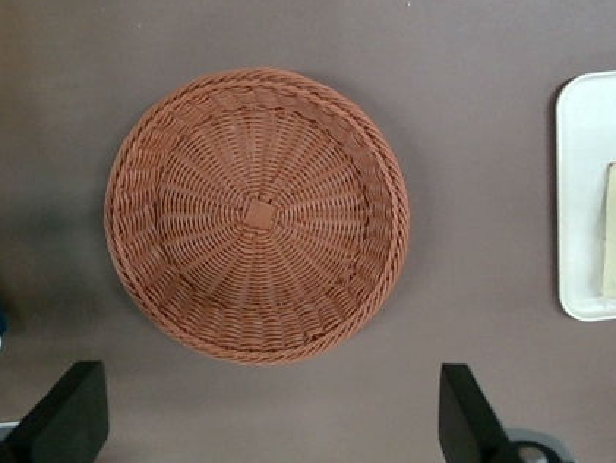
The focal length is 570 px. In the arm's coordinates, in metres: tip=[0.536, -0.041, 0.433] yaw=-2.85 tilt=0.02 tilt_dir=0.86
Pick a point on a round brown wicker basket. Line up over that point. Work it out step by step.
Round brown wicker basket: pixel (259, 219)
Where the gripper would land: (311, 169)
Gap right in the image ≈ -0.054 m
Gap up in the image ≈ -0.053 m
Image right, in the arm's axes = (cos(yaw), sin(yaw)) = (cos(-2.85), sin(-2.85)) = (-0.958, -0.287)
Image up, in the arm's axes = (-sin(yaw), cos(yaw)) = (0.287, -0.958)
Move = gap right · image right + gap up · image up = -0.054 · (-0.958, -0.287) + (-0.053) · (0.287, -0.958) = (0.037, 0.066) m
New position = tip + move = (0.536, -0.041) + (0.037, 0.066) = (0.573, 0.025) m
Length of the move = √(0.037² + 0.066²) = 0.076 m
Lined up to begin with (within 0.02 m)? 0.076 ≥ 0.02, so no
